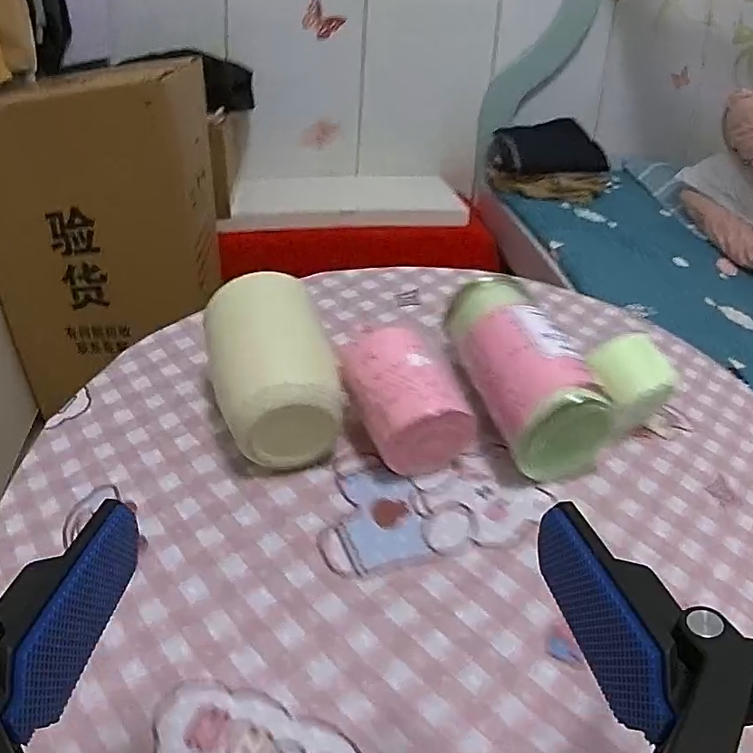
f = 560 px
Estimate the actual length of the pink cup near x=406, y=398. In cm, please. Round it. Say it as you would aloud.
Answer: Nine centimetres.
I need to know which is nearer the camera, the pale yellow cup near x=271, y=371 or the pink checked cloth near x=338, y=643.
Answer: The pink checked cloth.
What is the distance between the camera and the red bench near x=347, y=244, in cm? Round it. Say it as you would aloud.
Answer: One hundred forty-one centimetres.
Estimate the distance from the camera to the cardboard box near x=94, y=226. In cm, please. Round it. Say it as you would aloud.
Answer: Ninety-six centimetres.
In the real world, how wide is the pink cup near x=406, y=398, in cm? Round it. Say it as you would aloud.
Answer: Six centimetres.
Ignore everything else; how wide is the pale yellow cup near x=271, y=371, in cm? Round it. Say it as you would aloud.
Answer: Seven centimetres.
